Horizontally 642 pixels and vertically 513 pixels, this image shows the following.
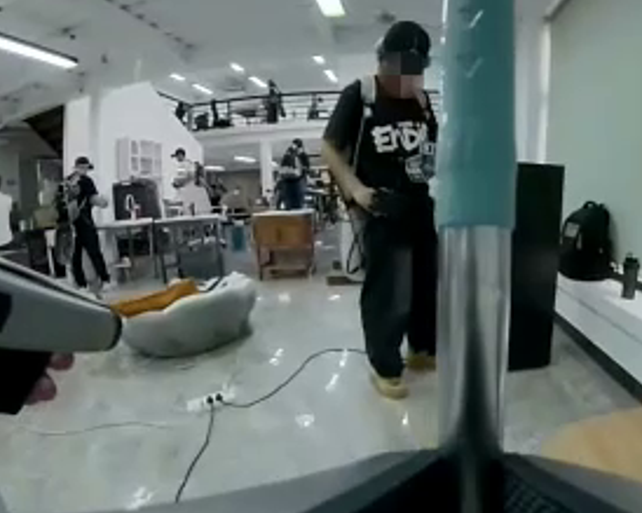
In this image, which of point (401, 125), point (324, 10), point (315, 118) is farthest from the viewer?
point (315, 118)

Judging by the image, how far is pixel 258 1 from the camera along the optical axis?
327.5 cm

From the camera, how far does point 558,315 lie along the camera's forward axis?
6.310 feet

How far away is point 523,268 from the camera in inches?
55.23

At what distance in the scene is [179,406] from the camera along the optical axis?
1.692 meters

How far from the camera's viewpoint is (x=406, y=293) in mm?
1462

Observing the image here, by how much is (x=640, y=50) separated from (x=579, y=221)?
3.355ft

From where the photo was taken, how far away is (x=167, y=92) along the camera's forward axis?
5.569 m

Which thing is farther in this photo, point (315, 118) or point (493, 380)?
point (315, 118)

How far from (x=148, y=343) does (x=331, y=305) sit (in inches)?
55.94

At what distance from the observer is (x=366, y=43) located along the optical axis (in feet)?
13.289

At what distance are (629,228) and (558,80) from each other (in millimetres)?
1550

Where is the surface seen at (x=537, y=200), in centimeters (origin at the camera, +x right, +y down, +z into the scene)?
(92.4, -27.1, 134.8)

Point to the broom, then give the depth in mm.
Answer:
(474,137), 89 mm

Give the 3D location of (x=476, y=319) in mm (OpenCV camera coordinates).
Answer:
(40, 17, 86)

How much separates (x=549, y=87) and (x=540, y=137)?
44.0cm

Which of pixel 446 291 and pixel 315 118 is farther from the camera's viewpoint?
pixel 315 118

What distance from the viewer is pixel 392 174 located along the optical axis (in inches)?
56.05
